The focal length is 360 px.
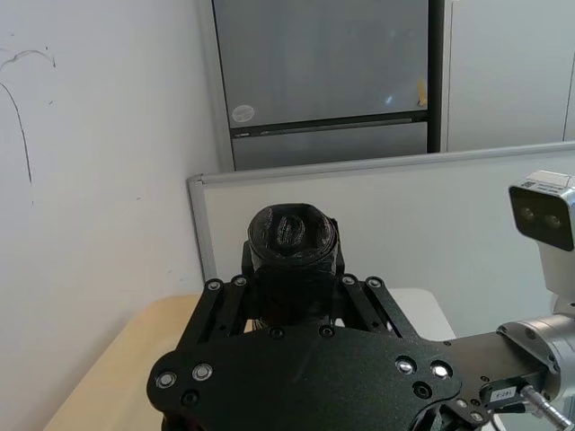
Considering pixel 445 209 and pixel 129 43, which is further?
pixel 445 209

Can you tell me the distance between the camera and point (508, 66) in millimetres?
910

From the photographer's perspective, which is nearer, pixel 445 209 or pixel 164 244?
pixel 164 244

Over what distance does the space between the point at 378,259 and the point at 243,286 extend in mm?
755

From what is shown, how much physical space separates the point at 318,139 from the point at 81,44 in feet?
2.232

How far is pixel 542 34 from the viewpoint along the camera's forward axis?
88.4 centimetres

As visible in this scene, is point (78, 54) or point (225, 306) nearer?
point (225, 306)

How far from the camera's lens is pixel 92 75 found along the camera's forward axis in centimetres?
50.4

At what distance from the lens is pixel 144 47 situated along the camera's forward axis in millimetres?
654

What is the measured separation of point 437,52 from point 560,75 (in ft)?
1.028

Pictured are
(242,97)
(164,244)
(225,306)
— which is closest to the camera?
(225,306)

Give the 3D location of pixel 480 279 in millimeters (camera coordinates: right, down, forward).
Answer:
(477, 149, 873)

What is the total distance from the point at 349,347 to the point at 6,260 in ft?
1.295

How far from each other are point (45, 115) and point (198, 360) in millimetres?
439

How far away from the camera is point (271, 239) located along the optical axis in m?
0.148

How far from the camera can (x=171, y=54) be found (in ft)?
2.510

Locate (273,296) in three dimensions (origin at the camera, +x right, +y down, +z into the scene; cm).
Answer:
(-0.6, 3.2, 14.8)

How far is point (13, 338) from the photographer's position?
36.2cm

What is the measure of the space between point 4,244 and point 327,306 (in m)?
0.367

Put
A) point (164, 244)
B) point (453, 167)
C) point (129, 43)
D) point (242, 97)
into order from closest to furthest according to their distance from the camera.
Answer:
point (129, 43) < point (164, 244) < point (453, 167) < point (242, 97)

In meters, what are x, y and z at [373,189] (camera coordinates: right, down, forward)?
(0.196, -0.068, 0.816)

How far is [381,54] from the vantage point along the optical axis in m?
0.981

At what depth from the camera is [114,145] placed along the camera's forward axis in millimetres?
550
